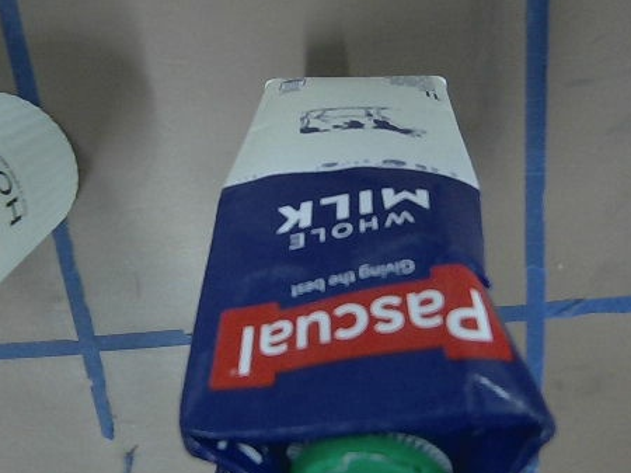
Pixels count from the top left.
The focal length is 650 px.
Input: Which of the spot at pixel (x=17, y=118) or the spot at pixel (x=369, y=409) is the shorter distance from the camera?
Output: The spot at pixel (x=369, y=409).
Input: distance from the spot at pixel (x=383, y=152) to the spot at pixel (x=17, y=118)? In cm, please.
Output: 18.3 centimetres.
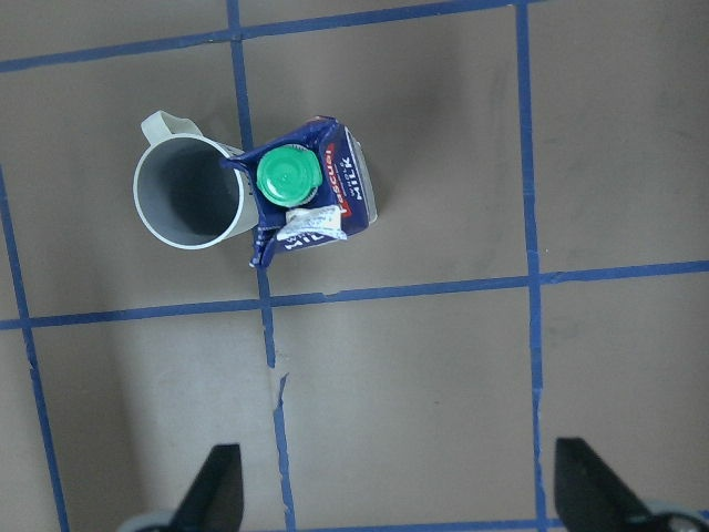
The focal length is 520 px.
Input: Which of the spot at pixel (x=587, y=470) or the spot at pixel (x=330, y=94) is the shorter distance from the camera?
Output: The spot at pixel (x=587, y=470).
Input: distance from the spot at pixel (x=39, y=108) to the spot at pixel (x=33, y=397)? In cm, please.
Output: 28.0 centimetres.
